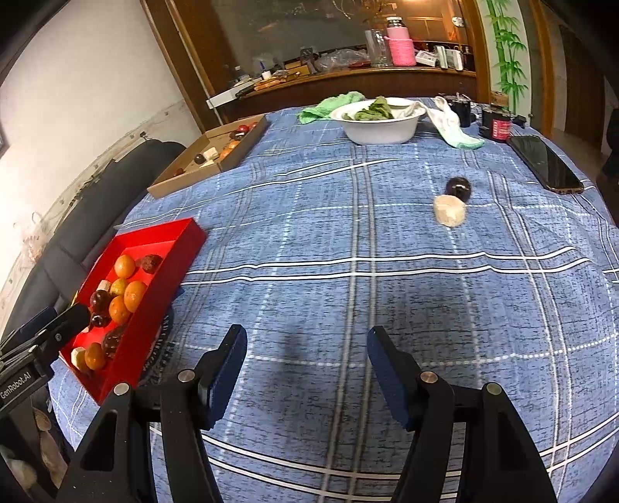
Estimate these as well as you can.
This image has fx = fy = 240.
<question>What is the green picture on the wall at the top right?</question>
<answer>A bamboo design</answer>
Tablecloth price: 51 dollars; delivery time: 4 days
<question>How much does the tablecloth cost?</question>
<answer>The tablecloth costs 51 dollars.</answer>
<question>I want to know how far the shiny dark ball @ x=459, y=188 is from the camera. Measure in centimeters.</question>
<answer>18.8 cm</answer>
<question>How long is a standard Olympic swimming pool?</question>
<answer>A standard Olympic swimming pool is 50 metres long.</answer>
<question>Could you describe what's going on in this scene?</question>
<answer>Two black robot grippers reach over a table covered with a blue patterned cloth. Boxes holding small round items sit along the left side, and a white bowl, cloths and a few other things are toward the back. Behind the table is a wood-framed area with assorted household clutter.</answer>
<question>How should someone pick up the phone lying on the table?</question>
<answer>Hold it by its edges</answer>
